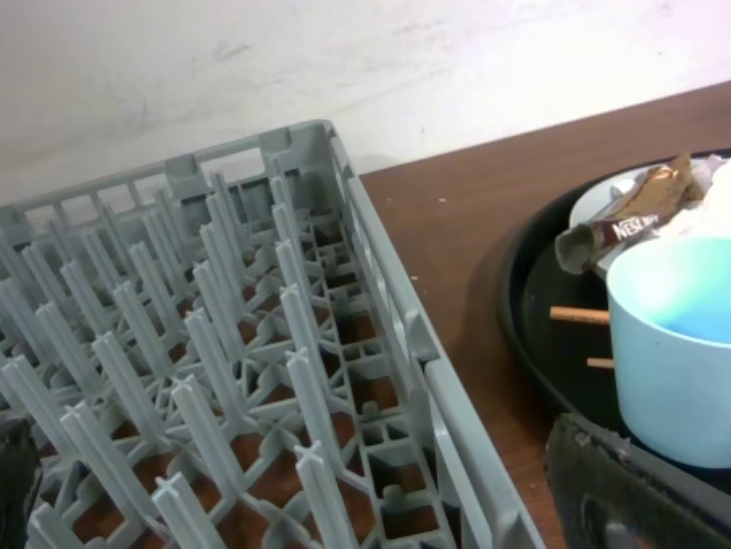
Question: How far must the jaws travel forward to reach the level of the blue cup @ (709, 296)?
Answer: about 5.4 inches

Question: Right or left: which way to slide the gripper toward the blue cup @ (709, 296)?
Answer: right

